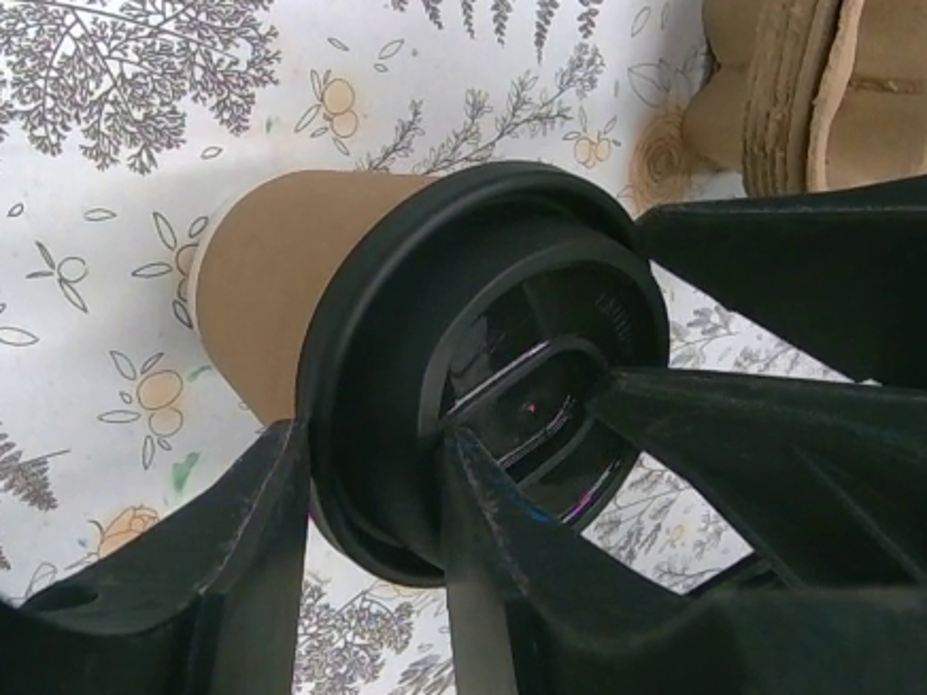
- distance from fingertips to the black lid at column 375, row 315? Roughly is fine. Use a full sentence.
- The separation between the fingertips and the black lid at column 375, row 315 measures 1 inch.
